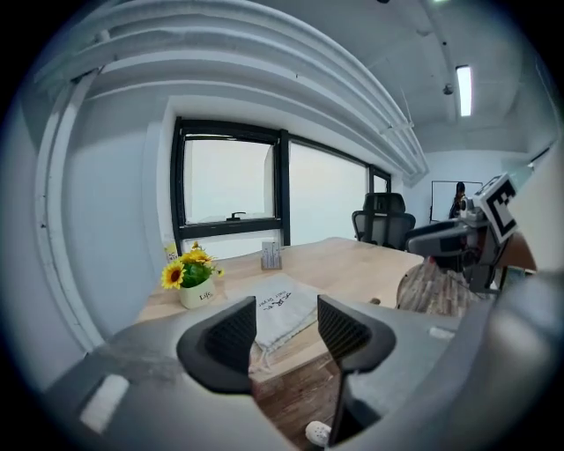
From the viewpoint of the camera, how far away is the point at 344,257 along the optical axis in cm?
74.7

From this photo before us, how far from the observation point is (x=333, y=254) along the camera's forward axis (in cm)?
81.0

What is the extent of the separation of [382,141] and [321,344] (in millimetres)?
2247

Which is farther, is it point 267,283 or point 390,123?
point 390,123

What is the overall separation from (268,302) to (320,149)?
61.48 inches

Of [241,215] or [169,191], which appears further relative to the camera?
[241,215]

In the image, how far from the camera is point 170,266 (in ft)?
1.031

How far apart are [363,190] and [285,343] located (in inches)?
89.10

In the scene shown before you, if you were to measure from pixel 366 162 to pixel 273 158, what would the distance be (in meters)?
1.570

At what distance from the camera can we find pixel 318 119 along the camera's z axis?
3.168 ft

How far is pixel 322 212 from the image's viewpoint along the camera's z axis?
1522 millimetres

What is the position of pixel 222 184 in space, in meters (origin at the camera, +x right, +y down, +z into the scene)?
(-0.523, -0.367, 1.017)

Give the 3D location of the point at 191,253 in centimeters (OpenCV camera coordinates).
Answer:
(-32.0, 8.5, 39.6)

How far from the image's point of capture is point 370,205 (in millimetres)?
961

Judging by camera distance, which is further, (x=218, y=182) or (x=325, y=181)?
(x=325, y=181)

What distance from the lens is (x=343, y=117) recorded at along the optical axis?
1084mm

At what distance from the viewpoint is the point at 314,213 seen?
1.459 meters
